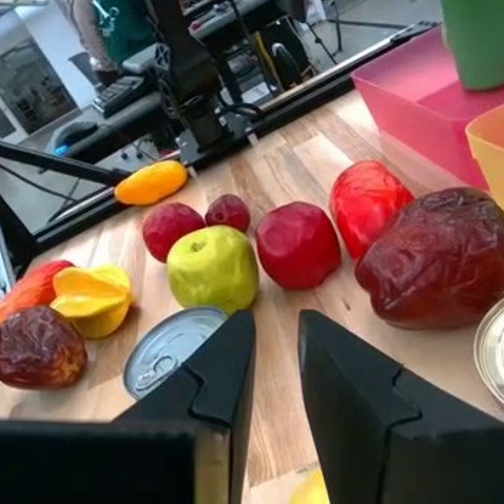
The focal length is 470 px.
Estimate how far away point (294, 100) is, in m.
0.768
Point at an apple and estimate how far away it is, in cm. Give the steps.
Pixel: (214, 279)
Edges: (168, 269), (257, 269)
Size in the image = 257 − 168 = 89 px
Real size ≈ 7.0 cm
Depth = focal length × real size ÷ size in the image = 470 × 7.0 ÷ 89 = 37.0 cm
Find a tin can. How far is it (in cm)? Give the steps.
Pixel: (182, 331)
Edges: (126, 386), (205, 307)
Size in the image = √((205 − 126)² + (386 − 307)²) = 112 px
Real size ≈ 8.0 cm
Depth = focal length × real size ÷ size in the image = 470 × 8.0 ÷ 112 = 33.6 cm
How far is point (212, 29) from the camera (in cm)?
108.1
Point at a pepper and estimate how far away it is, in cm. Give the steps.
Pixel: (156, 181)
Edges: (119, 199), (184, 167)
Size in the image = √((184 − 119)² + (199 − 167)²) = 72 px
Real size ≈ 11.1 cm
Depth = focal length × real size ÷ size in the image = 470 × 11.1 ÷ 72 = 72.5 cm
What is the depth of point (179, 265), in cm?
36.7
